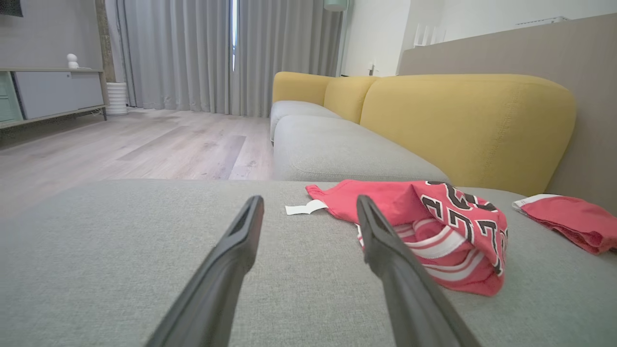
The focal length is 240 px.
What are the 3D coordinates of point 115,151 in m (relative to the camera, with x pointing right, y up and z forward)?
(-1.332, 0.224, 1.584)

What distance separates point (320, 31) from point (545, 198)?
360.6 cm

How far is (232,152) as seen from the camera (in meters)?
1.830

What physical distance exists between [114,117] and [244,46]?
73.06 inches

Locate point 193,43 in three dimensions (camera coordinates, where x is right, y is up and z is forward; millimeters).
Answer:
(-1554, 1908, 3118)

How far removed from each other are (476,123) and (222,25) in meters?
3.481

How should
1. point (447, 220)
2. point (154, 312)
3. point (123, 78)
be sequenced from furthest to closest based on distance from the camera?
point (123, 78) > point (447, 220) > point (154, 312)

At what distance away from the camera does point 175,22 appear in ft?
9.836

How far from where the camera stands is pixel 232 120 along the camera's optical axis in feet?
10.069

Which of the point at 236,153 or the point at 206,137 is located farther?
the point at 206,137

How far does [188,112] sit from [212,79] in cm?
58.5

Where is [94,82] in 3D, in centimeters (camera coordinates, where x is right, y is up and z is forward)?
(-202.8, 96.2, 213.3)

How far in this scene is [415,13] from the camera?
167.2 centimetres

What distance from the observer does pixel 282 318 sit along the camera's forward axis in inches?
7.90

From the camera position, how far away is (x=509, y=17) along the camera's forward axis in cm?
119.1

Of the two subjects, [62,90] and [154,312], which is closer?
[154,312]

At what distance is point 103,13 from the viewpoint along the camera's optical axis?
232.3cm

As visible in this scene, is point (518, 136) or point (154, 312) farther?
point (518, 136)

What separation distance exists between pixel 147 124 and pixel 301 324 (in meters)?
2.852

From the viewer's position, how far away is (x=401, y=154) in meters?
0.876

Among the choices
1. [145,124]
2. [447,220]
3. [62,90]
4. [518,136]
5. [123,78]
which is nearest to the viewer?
[447,220]

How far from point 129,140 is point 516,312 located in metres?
2.322

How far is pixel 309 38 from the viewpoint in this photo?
3306 mm
